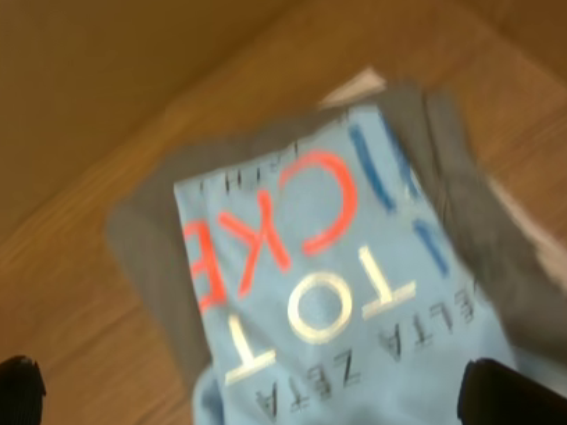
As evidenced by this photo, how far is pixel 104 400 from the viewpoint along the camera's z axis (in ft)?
1.30

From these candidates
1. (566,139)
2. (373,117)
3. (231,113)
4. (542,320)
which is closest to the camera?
(373,117)

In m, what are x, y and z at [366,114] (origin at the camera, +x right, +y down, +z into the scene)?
(0.051, -0.061, 0.288)

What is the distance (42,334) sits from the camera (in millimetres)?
433

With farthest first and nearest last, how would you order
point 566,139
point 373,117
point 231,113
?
point 231,113
point 566,139
point 373,117

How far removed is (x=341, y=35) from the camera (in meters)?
0.45

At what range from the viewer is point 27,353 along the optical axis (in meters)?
0.43

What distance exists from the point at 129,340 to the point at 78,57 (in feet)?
0.84

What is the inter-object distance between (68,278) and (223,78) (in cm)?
26.2

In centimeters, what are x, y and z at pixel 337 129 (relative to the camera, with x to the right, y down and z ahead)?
(3.4, -5.3, 29.1)

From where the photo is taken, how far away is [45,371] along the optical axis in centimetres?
42.0

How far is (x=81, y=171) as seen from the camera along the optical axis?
476mm

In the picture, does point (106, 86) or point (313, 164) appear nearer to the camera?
point (313, 164)

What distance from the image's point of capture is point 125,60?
0.40 m

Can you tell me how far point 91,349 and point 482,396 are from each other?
40.6cm

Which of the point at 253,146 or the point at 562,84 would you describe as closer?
the point at 253,146

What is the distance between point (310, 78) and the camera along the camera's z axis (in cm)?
44.6

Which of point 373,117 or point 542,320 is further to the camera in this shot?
point 542,320

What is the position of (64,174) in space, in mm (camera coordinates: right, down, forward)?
(-233, -41, 464)

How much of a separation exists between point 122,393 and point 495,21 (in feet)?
1.53

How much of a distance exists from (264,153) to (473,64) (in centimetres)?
22.2

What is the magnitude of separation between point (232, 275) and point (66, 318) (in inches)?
9.65

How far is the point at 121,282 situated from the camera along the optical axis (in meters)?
0.43
